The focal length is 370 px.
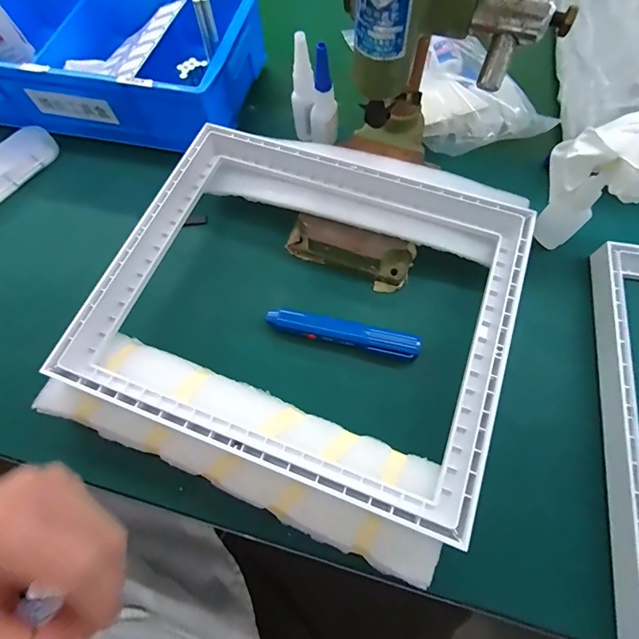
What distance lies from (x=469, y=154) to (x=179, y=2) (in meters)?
0.383

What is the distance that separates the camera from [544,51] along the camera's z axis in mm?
484

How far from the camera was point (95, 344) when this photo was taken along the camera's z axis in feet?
1.012

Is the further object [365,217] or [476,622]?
[476,622]

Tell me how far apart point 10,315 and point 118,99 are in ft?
0.878

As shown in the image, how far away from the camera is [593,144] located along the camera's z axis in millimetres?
272

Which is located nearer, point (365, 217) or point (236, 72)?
point (365, 217)

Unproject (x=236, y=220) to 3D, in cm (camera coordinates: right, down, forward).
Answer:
(-9.0, -10.8, 40.7)

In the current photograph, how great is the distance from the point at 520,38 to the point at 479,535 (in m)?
0.394

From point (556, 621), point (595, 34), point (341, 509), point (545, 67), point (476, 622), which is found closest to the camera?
point (341, 509)

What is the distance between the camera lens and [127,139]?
447 mm

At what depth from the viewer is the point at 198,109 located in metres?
0.380

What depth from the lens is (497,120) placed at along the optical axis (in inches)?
16.83

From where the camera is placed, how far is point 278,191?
1.227 feet

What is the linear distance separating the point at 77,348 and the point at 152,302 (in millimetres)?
84

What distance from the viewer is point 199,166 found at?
0.378 m

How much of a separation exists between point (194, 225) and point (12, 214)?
9.12 inches

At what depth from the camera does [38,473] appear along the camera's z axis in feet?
0.638

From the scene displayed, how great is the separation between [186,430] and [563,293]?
0.369 metres

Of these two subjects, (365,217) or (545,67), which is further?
(545,67)

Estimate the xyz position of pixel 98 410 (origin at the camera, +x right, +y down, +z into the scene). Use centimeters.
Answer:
(-17.0, 7.0, 28.6)

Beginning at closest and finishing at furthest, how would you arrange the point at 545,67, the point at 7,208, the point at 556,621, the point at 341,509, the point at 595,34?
1. the point at 341,509
2. the point at 556,621
3. the point at 595,34
4. the point at 7,208
5. the point at 545,67

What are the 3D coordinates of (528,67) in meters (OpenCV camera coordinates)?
(0.283, -0.341, 0.504)
